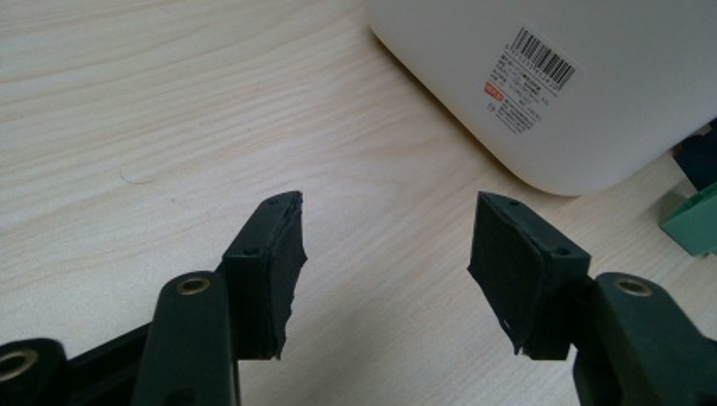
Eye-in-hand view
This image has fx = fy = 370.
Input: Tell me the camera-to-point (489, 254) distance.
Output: Around 9.3 centimetres.
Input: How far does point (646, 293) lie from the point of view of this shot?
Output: Around 6.5 centimetres.
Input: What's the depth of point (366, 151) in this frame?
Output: Around 17.3 centimetres.
